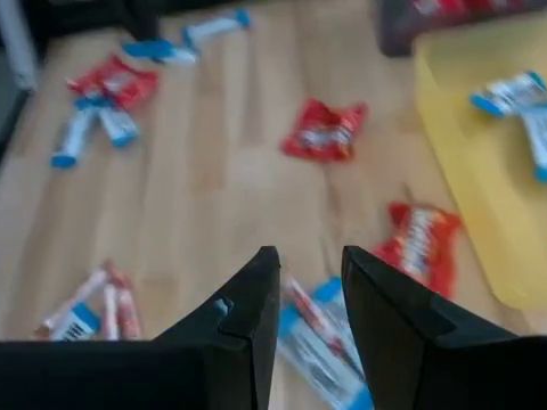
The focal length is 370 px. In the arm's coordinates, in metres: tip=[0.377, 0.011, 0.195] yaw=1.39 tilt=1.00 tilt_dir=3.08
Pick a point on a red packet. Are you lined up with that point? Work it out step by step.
Red packet: pixel (416, 251)
Going straight down, the gripper lands at: (345, 382)
Gap right in the image: about 0.064 m
Gap up in the image: about 0.093 m
Image right, in the arm's axes = (cos(yaw), sin(yaw)) = (cos(1.39), sin(1.39)) = (0.180, 0.984)
Image up, in the arm's axes = (-sin(yaw), cos(yaw)) = (-0.984, 0.180)
Move = gap right * image right + gap up * image up = 0.064 * (0.180, 0.984) + 0.093 * (-0.984, 0.180) = (-0.080, 0.080) m
Target = tip + move = (0.377, 0.011) + (-0.080, 0.080) = (0.297, 0.091) m
Length of the move = sqrt((-0.080)^2 + 0.080^2) = 0.113 m
Lined up (within 0.02 m)? 0.113 >= 0.02, so no
